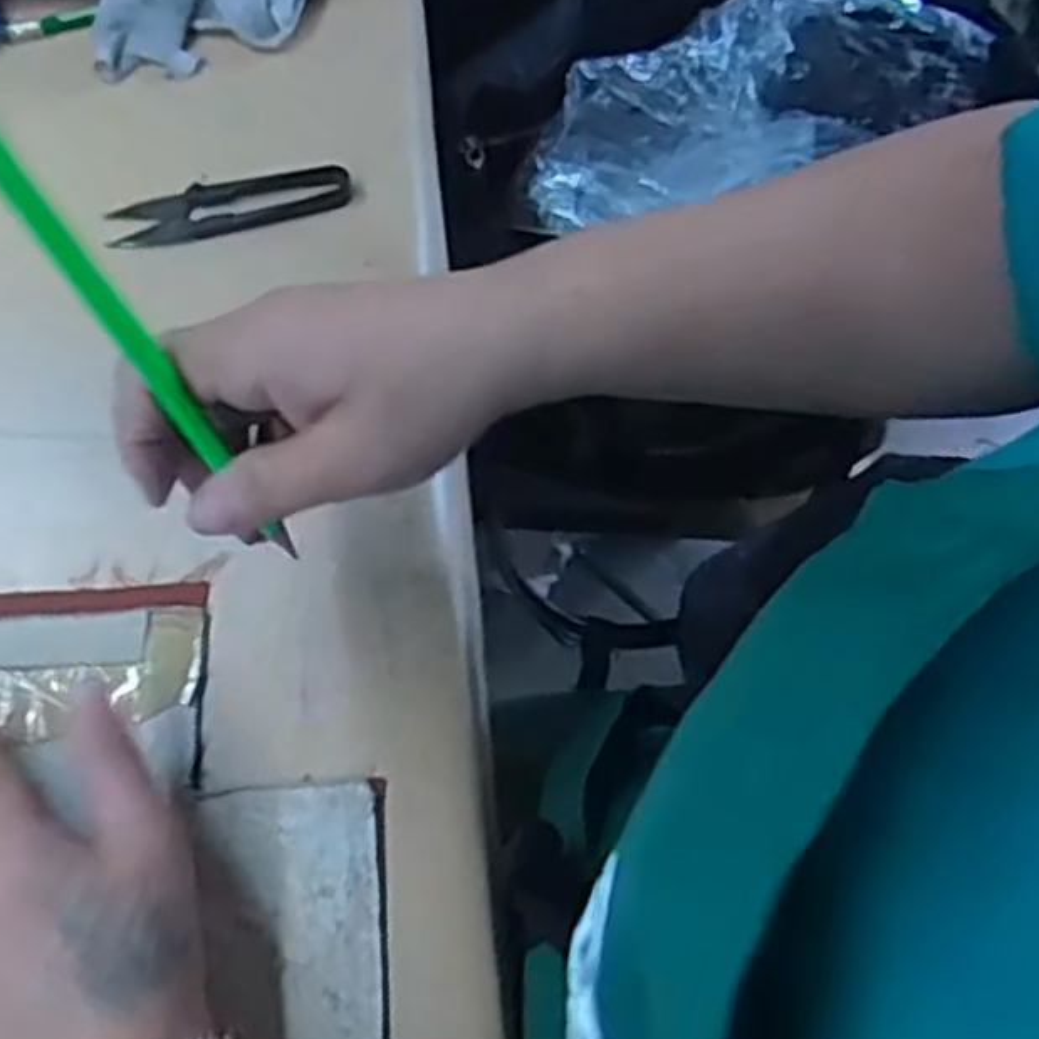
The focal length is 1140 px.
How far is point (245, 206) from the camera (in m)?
0.454
